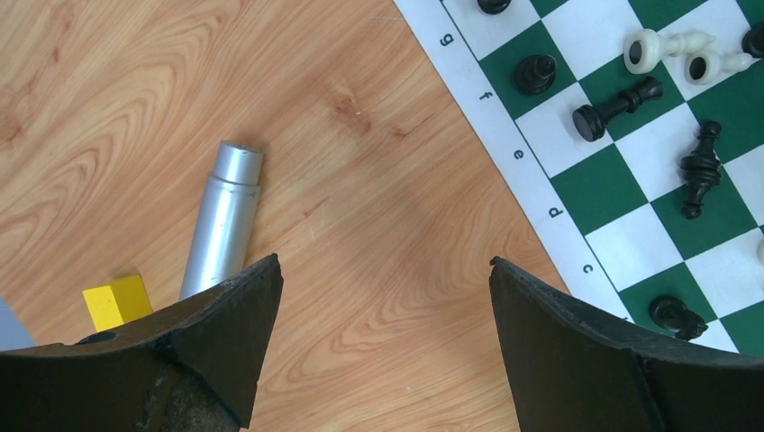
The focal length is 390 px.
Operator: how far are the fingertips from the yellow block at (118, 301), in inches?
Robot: About 8.4 inches.
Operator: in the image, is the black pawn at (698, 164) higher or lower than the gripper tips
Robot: Higher.
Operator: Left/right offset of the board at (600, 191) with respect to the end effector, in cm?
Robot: 11.4 centimeters to the right.
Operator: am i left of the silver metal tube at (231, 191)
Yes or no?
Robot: No.
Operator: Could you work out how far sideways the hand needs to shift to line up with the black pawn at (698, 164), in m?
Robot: 0.149 meters to the right.
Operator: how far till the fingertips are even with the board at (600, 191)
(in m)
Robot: About 0.062 meters.
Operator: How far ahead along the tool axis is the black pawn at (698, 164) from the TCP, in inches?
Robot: About 2.2 inches.
